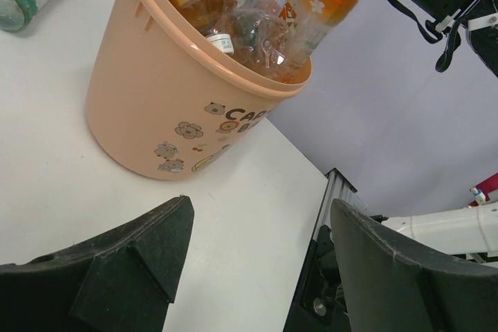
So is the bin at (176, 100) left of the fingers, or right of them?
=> left
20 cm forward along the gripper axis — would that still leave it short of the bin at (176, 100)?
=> no
